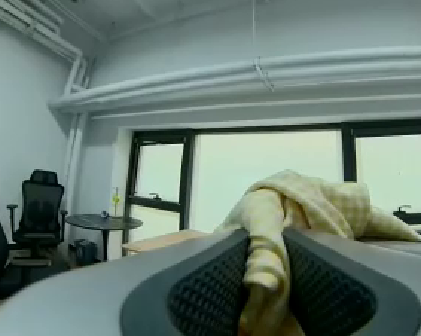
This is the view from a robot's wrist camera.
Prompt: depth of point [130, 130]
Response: about 323 centimetres

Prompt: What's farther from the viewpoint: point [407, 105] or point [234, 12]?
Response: point [234, 12]

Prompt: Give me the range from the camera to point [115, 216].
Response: about 297 centimetres

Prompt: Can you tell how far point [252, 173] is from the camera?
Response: about 247 centimetres

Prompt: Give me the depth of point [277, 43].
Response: about 196 centimetres

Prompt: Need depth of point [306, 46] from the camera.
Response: about 181 centimetres

